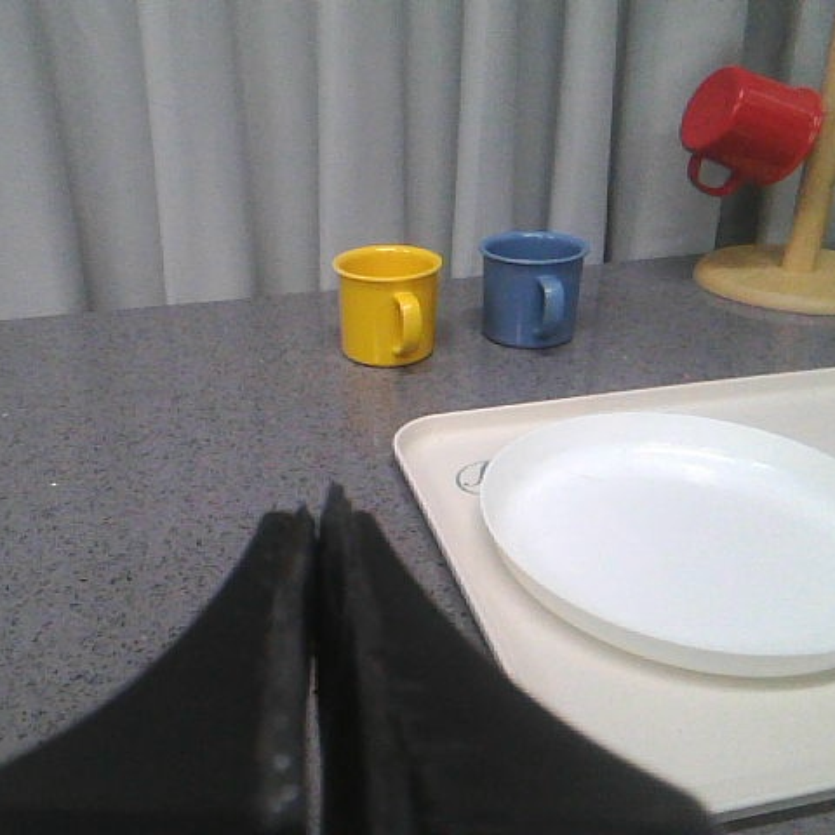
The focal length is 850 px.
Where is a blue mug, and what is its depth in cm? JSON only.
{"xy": [531, 268], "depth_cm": 58.2}
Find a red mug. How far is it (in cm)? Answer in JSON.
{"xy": [750, 122], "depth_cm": 61.5}
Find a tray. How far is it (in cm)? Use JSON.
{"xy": [755, 747], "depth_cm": 29.0}
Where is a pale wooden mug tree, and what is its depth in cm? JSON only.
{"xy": [801, 277], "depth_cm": 68.8}
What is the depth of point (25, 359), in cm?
63.1
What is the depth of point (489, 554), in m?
0.393
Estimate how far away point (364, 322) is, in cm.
58.5
